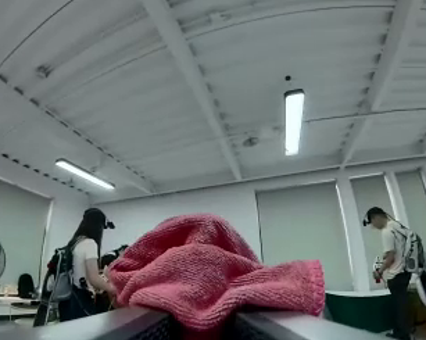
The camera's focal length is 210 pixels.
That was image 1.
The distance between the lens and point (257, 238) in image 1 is 3.5 m.
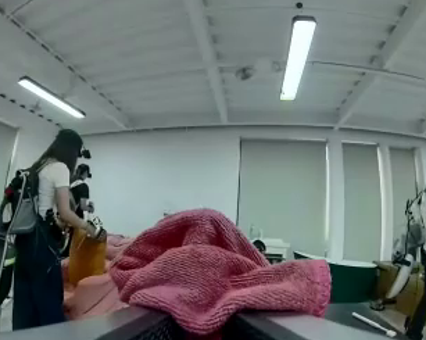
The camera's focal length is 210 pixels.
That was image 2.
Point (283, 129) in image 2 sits 3.5 m from the camera.
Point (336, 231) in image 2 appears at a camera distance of 3.0 m.
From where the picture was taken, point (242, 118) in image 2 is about 3.4 m away.
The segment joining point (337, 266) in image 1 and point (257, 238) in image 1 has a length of 1.5 m.
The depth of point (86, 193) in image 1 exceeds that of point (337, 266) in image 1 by 1.6 m.
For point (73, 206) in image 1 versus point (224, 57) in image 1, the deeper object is point (73, 206) in image 1.
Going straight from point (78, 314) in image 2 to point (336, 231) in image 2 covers 3.5 m.
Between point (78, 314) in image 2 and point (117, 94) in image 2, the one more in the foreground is point (78, 314) in image 2.
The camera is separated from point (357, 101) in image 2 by 2.5 m.
